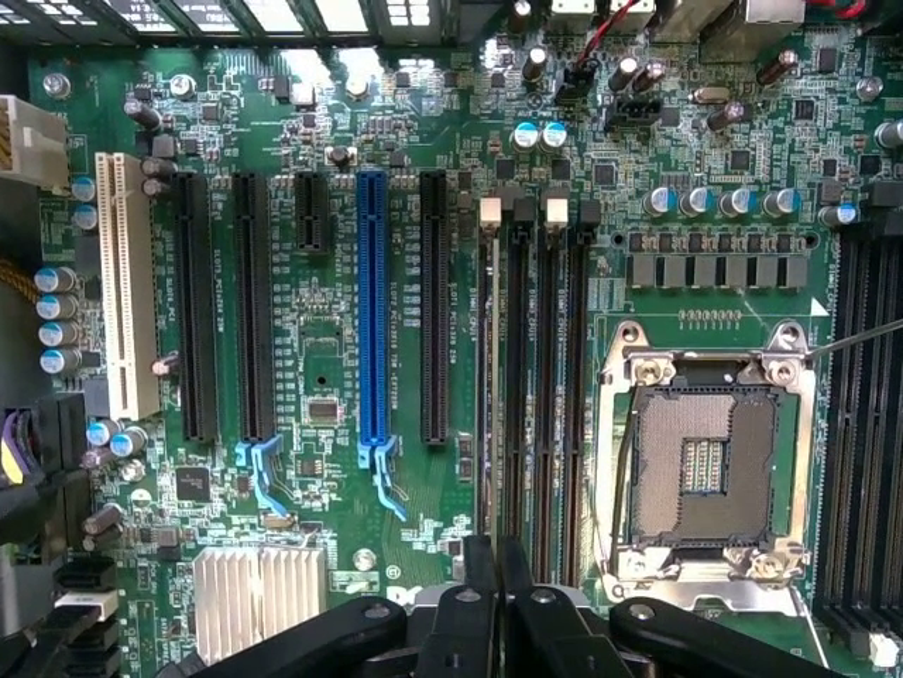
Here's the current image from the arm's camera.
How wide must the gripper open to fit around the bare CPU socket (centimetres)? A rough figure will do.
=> About 5 centimeters
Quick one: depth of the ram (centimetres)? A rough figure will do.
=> About 19 centimeters
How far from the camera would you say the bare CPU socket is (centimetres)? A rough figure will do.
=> About 20 centimeters
